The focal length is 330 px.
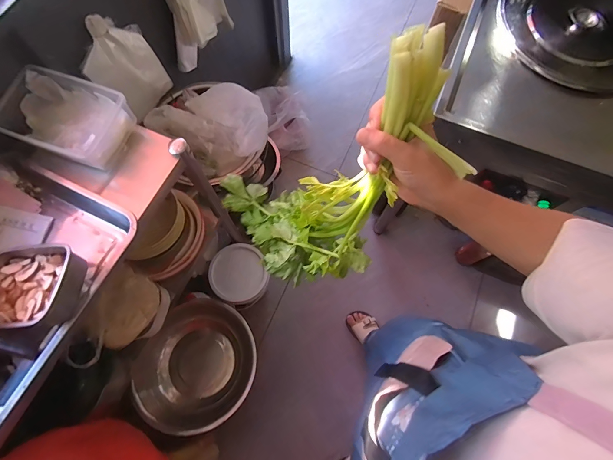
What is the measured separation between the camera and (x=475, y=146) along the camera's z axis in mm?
767

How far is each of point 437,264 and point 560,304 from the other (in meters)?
1.049

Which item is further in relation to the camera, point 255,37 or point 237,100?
point 255,37

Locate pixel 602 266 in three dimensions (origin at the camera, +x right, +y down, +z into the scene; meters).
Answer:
(0.231, 0.029, 0.255)

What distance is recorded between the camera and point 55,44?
2.657 ft

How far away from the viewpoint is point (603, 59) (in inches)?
31.66

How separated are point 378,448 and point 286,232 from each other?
33.3 cm

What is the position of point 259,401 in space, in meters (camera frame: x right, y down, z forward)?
(-0.173, 0.636, 1.209)

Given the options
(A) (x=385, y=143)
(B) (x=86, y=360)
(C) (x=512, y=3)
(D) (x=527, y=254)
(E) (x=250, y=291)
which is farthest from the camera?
(E) (x=250, y=291)

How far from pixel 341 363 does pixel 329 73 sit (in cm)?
154.2

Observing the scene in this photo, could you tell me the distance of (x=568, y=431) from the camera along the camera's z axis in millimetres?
205

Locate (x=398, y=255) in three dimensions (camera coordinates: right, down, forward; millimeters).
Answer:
(372, 104, 1316)

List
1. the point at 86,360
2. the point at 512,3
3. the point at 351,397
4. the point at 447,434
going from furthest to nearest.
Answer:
the point at 351,397 > the point at 512,3 > the point at 86,360 > the point at 447,434

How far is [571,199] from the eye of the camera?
0.814 meters

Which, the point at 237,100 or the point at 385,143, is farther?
the point at 237,100

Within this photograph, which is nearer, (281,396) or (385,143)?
(385,143)

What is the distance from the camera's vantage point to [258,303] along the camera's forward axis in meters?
1.309

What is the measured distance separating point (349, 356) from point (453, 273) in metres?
0.521

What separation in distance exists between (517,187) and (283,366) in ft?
3.298

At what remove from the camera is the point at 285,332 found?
1311 millimetres

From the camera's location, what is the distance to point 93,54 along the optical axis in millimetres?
731

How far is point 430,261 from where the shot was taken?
50.55 inches

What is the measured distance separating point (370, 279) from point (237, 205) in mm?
859
